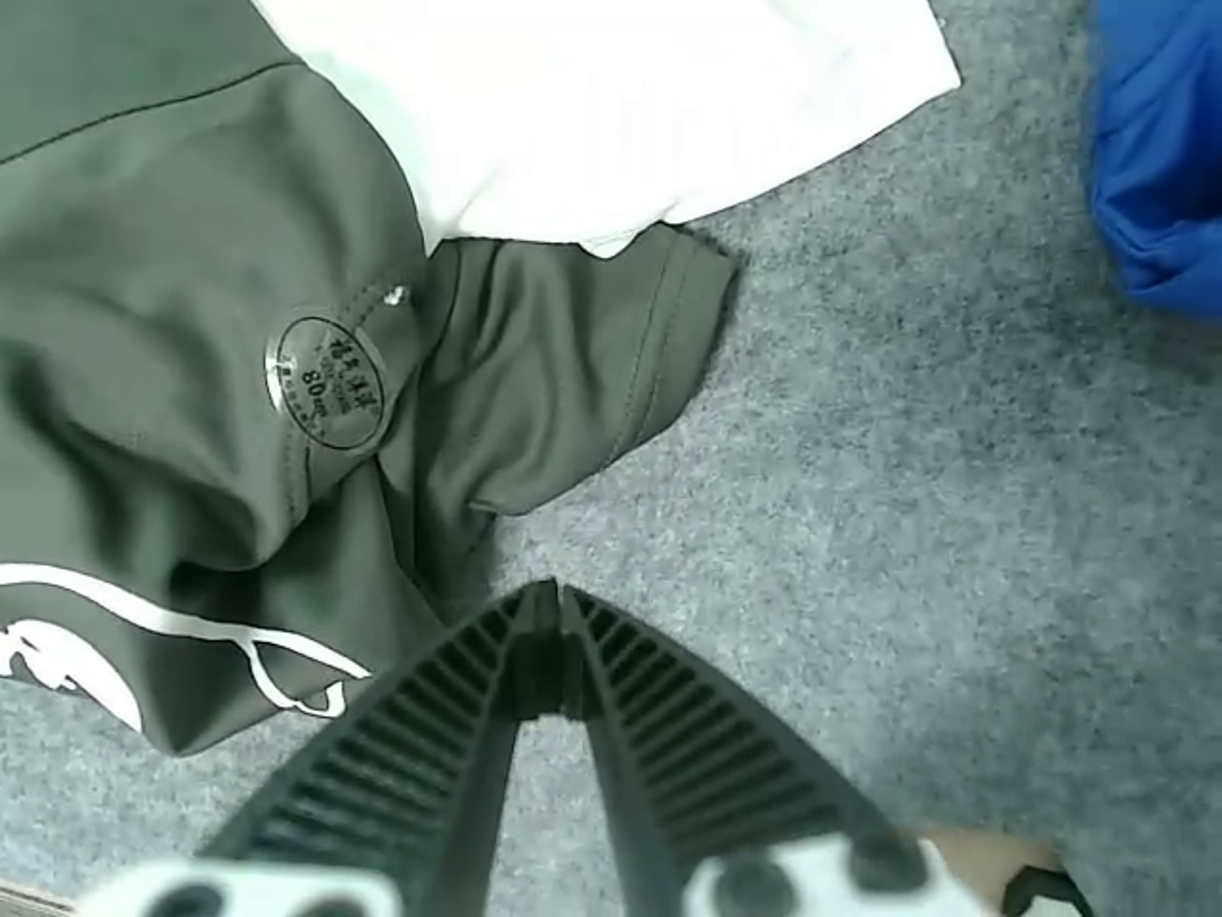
Write the position of the white graphic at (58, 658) relative to the camera as x, y, z, in inches, using the axes x forward, y left, z up.
(7.6, 4.8, -1.7)
What is the 3D position of the round label relative to the camera, given as x, y, z in inches with axes x forward, y left, z up?
(7.7, 2.5, 0.7)
